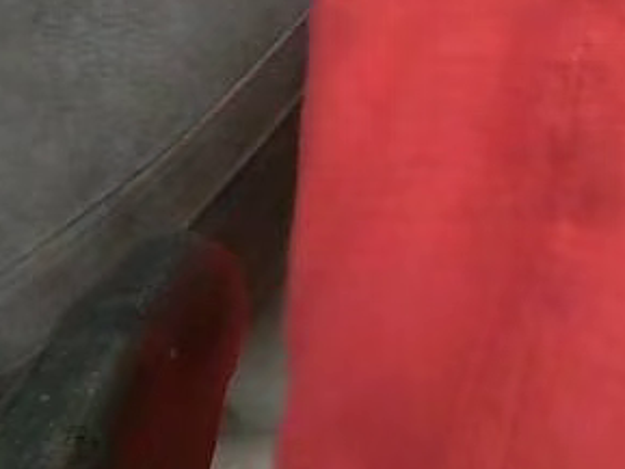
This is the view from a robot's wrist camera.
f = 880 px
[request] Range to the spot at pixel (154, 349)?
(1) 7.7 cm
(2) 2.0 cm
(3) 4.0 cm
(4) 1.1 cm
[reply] 1
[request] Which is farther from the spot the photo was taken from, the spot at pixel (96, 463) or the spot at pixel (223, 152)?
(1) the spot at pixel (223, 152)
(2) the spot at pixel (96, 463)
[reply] 1
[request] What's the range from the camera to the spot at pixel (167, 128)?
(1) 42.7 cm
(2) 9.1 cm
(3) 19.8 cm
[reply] 1
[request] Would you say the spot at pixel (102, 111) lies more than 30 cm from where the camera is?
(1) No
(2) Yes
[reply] 2
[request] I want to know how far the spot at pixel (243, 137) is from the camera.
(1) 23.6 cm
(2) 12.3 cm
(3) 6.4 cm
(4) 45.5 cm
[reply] 4
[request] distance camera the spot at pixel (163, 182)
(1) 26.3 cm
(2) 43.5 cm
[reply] 2
